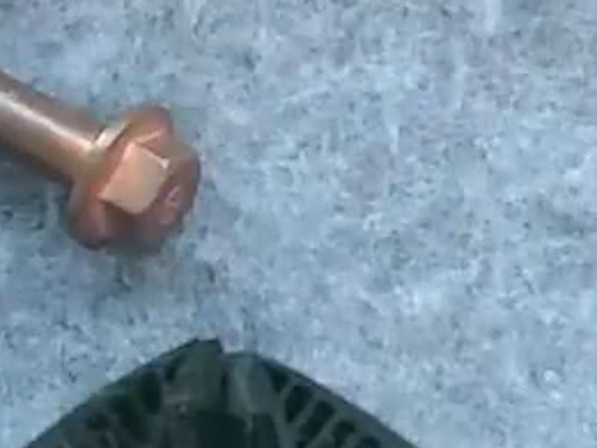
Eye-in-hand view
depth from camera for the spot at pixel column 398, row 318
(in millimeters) roughly 138 mm
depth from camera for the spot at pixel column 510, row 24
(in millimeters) roughly 139 mm
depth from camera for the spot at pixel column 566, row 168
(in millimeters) roughly 137 mm
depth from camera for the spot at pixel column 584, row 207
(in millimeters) roughly 137 mm
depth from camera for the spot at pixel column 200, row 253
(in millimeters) roughly 142 mm
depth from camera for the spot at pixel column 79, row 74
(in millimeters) roughly 146 mm
